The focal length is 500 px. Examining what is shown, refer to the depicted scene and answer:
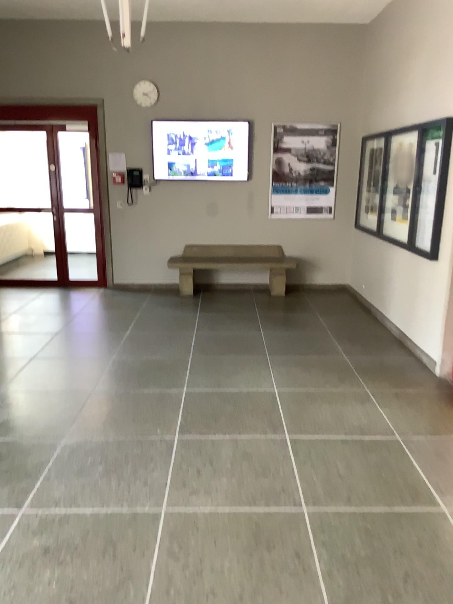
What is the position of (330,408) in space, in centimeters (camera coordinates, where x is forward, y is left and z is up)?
(345, -72, -78)

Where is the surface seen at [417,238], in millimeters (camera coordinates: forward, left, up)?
(4551, -1747, 519)

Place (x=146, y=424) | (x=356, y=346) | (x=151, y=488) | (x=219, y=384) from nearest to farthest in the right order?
(x=151, y=488), (x=146, y=424), (x=219, y=384), (x=356, y=346)

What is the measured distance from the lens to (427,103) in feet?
14.0

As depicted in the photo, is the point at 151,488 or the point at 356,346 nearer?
the point at 151,488

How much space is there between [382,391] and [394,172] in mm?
2355

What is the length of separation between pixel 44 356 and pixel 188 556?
8.88 ft

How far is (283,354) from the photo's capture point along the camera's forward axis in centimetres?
445

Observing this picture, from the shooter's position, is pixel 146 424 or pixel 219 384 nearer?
pixel 146 424

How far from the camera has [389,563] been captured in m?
2.10

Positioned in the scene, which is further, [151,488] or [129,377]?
[129,377]

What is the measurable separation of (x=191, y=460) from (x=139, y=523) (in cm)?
56

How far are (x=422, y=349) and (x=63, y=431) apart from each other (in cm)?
304

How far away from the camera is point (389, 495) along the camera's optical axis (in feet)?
8.32

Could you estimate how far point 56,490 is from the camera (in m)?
2.57

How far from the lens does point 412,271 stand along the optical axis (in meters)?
4.66

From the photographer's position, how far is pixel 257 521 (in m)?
2.35

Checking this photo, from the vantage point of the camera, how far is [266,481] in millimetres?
2652

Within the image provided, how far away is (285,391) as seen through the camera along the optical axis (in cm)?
371

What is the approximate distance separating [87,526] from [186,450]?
2.47ft

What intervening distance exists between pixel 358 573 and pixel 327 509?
0.39 metres

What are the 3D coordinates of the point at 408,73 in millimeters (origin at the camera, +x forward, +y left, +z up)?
(4613, -1684, 2049)

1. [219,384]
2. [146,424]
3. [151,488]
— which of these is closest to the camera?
[151,488]
